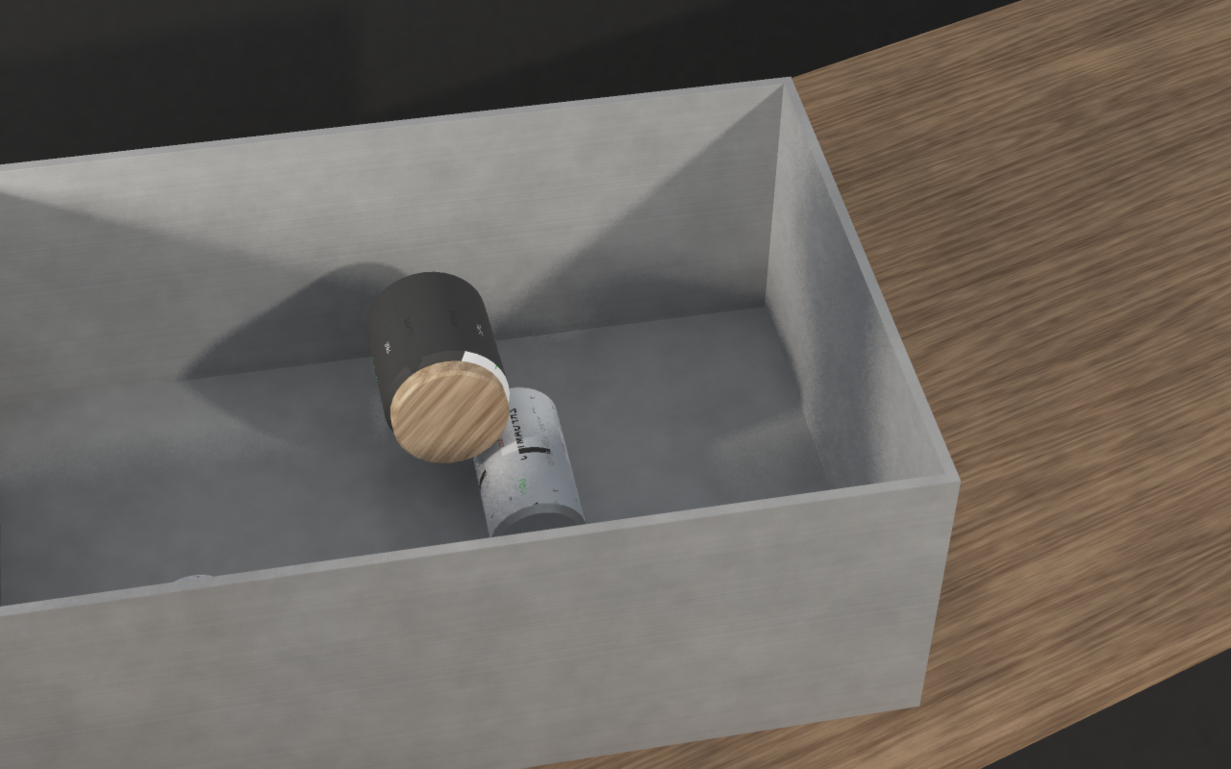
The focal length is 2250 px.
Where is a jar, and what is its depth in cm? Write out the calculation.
Position in the image: (438, 367)
Opposite edges: (417, 273), (460, 460)
Span in pixels = √((460 - 417)² + (460 - 273)²) = 192 px
Real span ≈ 13.9 cm
Distance = focal length · real span / span in pixels = 2250 · 13.9 / 192 = 162.9 cm
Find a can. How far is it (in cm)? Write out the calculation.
Position in the image: (528, 471)
Opposite edges: (476, 471), (566, 451)
Span in pixels = √((566 - 476)² + (471 - 451)²) = 92 px
Real span ≈ 6.4 cm
Distance = focal length · real span / span in pixels = 2250 · 6.4 / 92 = 156.5 cm
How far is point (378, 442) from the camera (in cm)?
164.4
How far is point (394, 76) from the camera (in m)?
2.168
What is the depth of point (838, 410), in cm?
156.9
